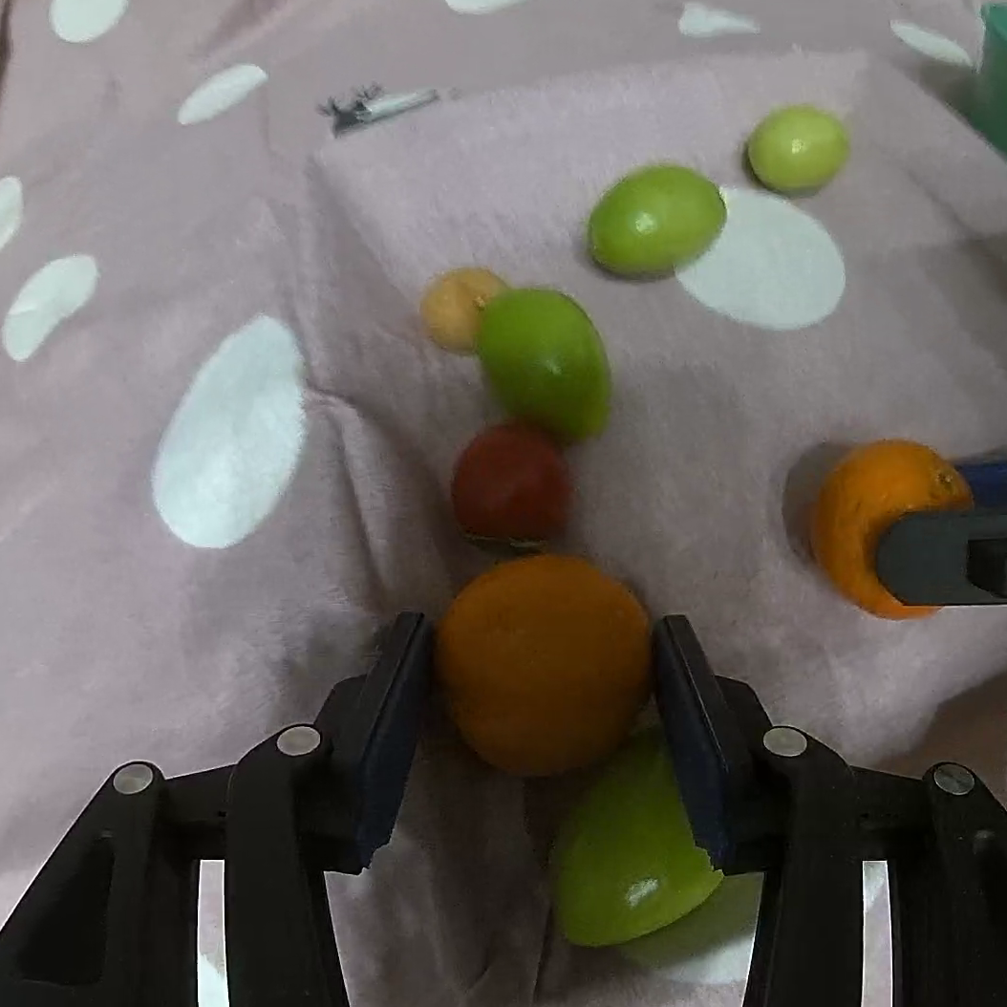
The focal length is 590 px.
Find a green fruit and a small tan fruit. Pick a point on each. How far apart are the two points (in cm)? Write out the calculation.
Green fruit: at (546, 361), depth ≈ 14.5 cm
Small tan fruit: at (451, 309), depth ≈ 16.3 cm
Gap in the image plane ≈ 3.4 cm
Depth gap = 16.3 - 14.5 = 1.8 cm
Total distance = √(gap in the image plane² + depth gap²) = √(3.4² + 1.8²) = 3.8 cm
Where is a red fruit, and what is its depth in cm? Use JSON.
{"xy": [510, 485], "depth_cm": 13.7}
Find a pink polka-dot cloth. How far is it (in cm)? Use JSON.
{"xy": [78, 495], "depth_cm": 16.5}
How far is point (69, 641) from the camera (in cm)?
14.2
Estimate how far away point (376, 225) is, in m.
0.191
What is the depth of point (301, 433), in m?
0.139
